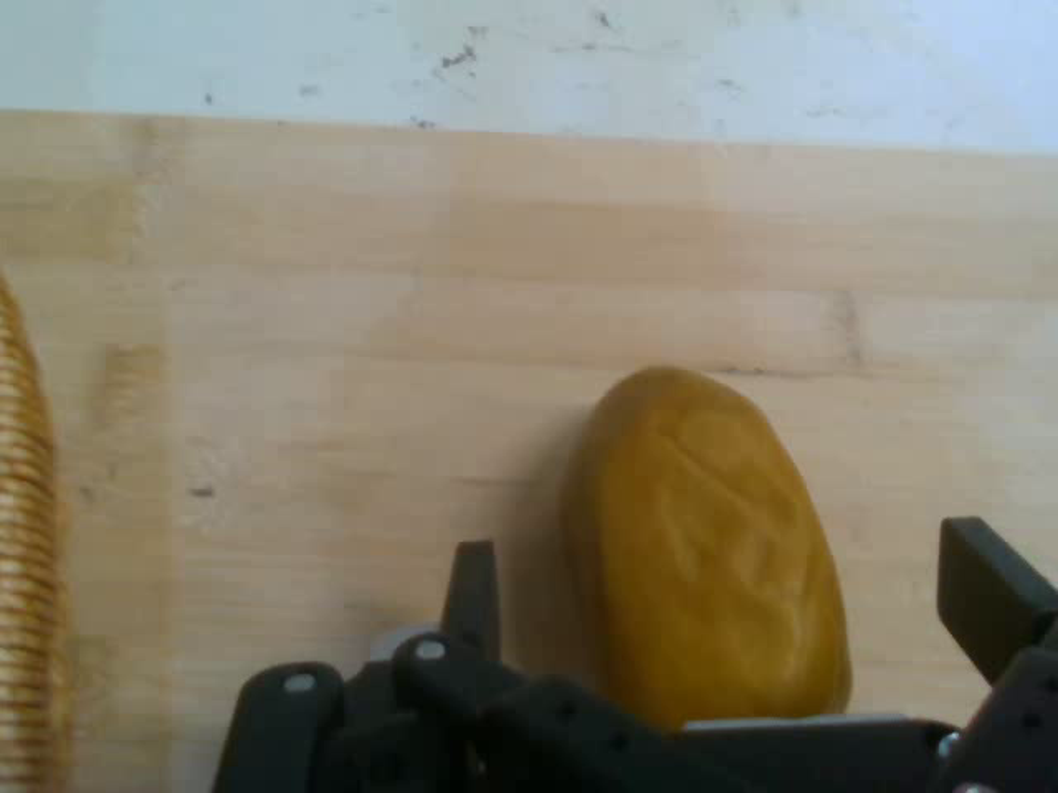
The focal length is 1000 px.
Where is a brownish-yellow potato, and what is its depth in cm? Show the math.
Pixel: (703, 562)
Opposite edges: (577, 578), (819, 521)
Apparent size = √((819 − 577)² + (578 − 521)²) = 249 px
Real size ≈ 4.9 cm
Depth = focal length × real size / apparent size = 1000 × 4.9 / 249 = 19.7 cm
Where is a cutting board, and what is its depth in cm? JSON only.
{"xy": [328, 346], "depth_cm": 26.3}
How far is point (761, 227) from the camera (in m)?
0.281
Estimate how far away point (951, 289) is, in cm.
27.6
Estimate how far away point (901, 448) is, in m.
0.259
